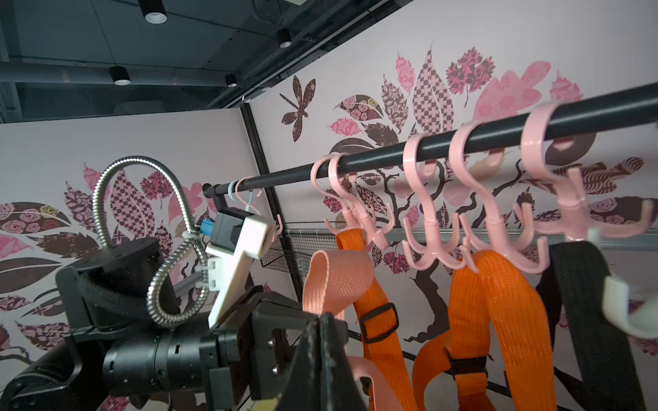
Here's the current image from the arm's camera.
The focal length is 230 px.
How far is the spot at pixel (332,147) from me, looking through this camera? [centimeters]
76.5
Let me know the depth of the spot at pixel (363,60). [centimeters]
61.9
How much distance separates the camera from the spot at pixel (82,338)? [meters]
0.192
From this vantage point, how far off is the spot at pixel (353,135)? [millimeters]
704
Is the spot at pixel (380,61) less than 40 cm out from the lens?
no
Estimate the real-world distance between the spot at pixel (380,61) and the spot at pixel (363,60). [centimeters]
5.0
